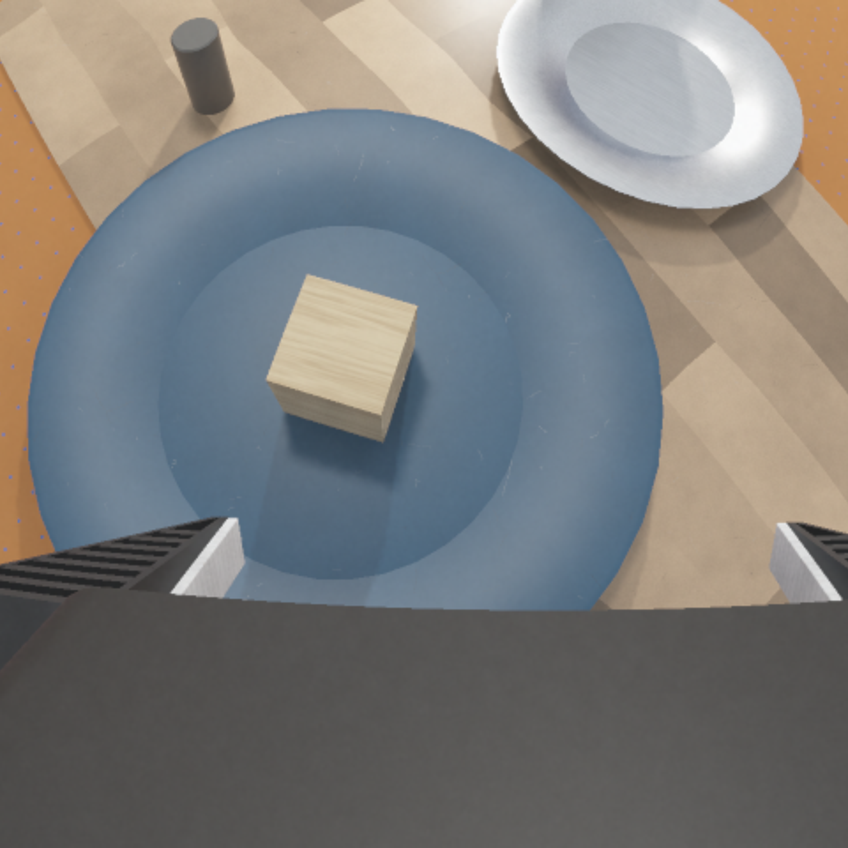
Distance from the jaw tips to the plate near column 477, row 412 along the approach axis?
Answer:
15.8 cm
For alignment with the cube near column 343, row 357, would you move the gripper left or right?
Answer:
left
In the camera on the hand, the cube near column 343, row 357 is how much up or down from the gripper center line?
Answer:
0.6 cm up
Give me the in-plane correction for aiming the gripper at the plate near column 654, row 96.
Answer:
7.4 cm right, then 11.2 cm up
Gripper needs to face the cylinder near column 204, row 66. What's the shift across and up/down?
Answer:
13.4 cm left, then 12.3 cm up
